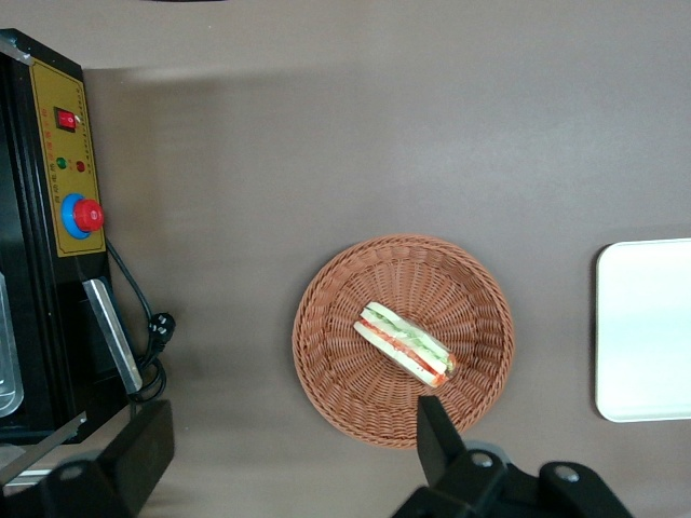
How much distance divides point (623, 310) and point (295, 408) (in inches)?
19.54

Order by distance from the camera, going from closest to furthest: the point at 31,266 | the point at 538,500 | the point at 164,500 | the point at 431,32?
the point at 538,500, the point at 31,266, the point at 431,32, the point at 164,500

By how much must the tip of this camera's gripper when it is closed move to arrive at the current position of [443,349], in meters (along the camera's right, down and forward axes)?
(0.123, 0.047, 0.327)

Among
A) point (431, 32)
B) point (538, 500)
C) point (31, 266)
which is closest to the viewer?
point (538, 500)

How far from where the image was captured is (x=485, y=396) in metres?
0.57

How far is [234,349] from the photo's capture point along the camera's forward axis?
61.6 centimetres

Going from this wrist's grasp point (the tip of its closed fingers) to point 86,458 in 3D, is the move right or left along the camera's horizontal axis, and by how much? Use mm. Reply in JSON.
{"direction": "left", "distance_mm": 56}

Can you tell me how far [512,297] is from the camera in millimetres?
600

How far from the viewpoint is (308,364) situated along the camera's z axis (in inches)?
22.41

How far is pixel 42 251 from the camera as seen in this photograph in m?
0.47

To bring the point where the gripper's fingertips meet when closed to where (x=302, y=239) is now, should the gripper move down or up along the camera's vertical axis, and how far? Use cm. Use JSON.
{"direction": "up", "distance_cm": 8.9}

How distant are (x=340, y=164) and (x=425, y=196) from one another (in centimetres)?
12.8

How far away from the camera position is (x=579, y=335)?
604 millimetres

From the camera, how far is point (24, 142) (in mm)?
456

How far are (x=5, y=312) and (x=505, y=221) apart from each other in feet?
2.06

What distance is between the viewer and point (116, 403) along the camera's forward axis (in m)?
0.59

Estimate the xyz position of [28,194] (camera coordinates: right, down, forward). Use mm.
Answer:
(-357, -78, 464)

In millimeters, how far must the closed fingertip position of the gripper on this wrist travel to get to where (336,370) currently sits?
454

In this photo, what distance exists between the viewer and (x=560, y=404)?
24.21 inches

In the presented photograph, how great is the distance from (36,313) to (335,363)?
370 mm

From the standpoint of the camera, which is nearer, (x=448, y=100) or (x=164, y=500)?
(x=448, y=100)

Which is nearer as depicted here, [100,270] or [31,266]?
[31,266]

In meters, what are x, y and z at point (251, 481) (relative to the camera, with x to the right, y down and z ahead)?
(-0.149, 0.332, 0.636)

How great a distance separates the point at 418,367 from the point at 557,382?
0.26 metres

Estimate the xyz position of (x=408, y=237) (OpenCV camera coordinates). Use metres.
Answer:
(0.078, -0.034, 0.543)

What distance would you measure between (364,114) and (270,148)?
0.455ft

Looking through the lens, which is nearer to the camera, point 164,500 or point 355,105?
point 355,105
